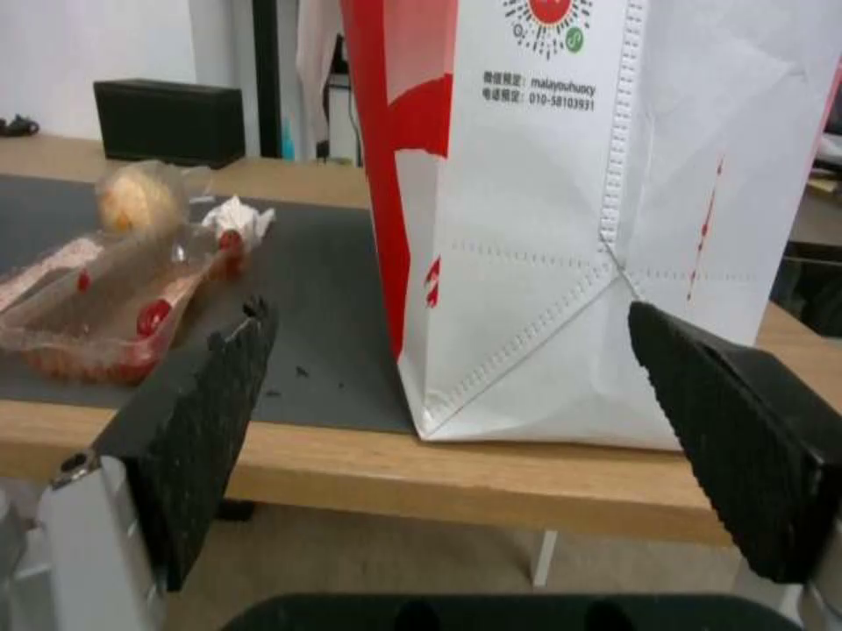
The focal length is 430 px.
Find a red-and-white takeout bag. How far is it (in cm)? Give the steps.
Pixel: (561, 218)
Edges: (374, 225), (793, 225)
Span in the image = 793 - 374 = 419 px
Physical span ≈ 24.7 cm
Distance = focal length · physical span / span in the image = 430 · 24.7 / 419 = 25.3 cm
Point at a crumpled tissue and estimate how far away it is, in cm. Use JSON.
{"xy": [237, 216], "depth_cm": 47.0}
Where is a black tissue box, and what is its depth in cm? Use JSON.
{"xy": [168, 122], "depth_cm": 73.4}
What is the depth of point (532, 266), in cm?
24.0
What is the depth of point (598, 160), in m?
0.220
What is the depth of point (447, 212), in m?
0.236
